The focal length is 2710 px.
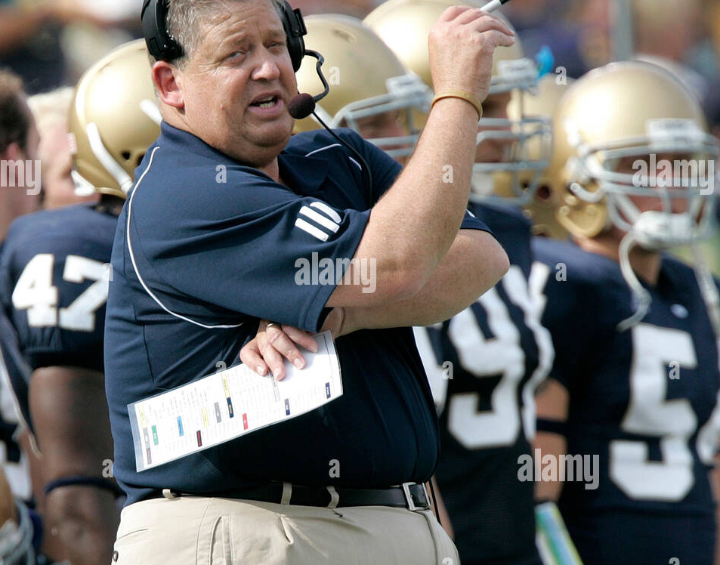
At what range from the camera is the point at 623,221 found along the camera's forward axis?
8.05 m

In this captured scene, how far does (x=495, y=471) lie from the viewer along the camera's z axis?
698 centimetres

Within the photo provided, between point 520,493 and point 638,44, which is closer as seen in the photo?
point 520,493

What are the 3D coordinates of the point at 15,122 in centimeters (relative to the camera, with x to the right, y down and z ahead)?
(-88, -41, 693)

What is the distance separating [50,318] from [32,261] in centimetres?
22

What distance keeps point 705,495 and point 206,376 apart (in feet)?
12.7

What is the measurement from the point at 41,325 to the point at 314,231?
2387 millimetres

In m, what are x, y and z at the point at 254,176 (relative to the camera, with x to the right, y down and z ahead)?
(-0.16, -0.16, 4.09)

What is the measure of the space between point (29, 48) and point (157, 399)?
1073cm

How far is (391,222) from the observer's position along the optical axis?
12.6ft

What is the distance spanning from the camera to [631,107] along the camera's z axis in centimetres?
839

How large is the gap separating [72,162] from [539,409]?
159 cm

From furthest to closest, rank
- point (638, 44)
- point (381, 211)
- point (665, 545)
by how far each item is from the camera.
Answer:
point (638, 44) → point (665, 545) → point (381, 211)

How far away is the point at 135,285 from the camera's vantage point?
4.13m

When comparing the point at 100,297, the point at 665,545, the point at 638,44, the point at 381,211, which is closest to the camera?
the point at 381,211

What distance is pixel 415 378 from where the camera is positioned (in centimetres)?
439

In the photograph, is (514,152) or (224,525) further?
(514,152)

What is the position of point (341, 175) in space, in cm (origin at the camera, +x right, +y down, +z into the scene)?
(-3, -18, 450)

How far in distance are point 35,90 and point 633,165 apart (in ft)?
20.4

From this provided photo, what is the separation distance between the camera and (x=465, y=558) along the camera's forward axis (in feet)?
22.8

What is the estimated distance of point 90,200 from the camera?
8449mm

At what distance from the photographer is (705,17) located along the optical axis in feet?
52.5
